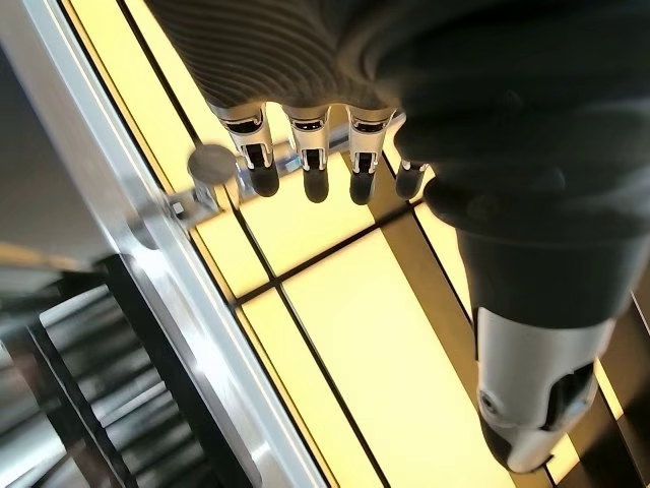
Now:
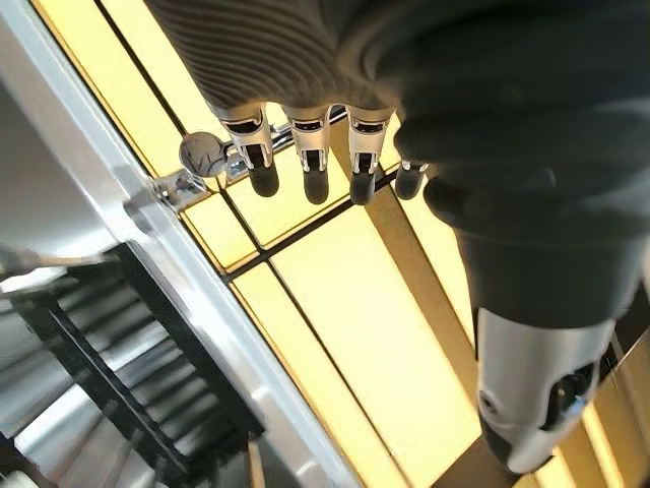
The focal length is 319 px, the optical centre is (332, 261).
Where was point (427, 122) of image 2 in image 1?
on the gripper
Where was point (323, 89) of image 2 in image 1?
on the gripper
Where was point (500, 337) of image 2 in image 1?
on the gripper
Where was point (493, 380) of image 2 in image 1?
on the gripper
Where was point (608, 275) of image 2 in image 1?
on the gripper
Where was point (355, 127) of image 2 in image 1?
on the gripper
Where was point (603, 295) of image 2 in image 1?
on the gripper
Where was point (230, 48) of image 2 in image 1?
on the gripper
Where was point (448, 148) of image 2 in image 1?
on the gripper
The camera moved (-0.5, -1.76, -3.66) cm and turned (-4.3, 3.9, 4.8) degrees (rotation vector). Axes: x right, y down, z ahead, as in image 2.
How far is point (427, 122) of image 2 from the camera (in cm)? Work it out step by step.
In image 1: it moves with the camera, so can't triangulate
Depth by eye: about 5.6 cm
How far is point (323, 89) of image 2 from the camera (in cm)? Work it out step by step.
In image 1: it moves with the camera, so can't triangulate
Depth by eye: about 8.5 cm
